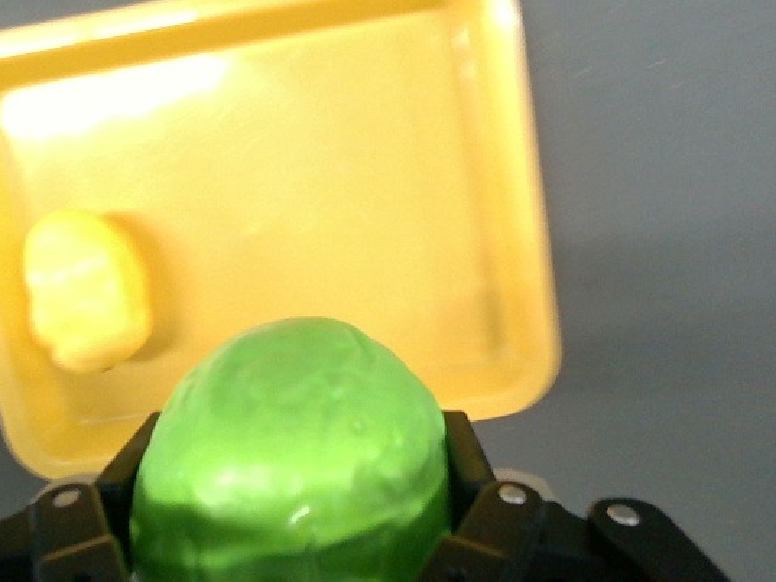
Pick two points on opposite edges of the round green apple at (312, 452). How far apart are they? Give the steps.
Physical size ≈ 6.8 cm
Opposite edges: (143, 452), (445, 452)
Apparent size = 445 − 143 = 302 px
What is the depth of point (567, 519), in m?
0.109
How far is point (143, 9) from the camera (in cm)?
29.7
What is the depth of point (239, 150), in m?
0.329
